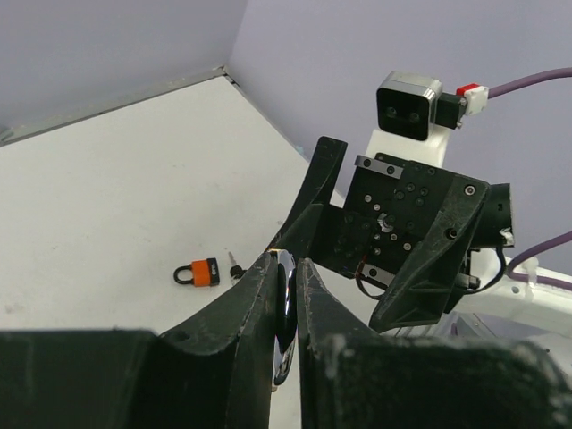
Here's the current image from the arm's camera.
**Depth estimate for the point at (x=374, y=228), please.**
~29.4 centimeters

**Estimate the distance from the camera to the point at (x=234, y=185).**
~79.5 centimeters

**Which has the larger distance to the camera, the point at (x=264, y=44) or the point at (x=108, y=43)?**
the point at (x=264, y=44)

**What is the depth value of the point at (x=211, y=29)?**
~85.9 centimeters

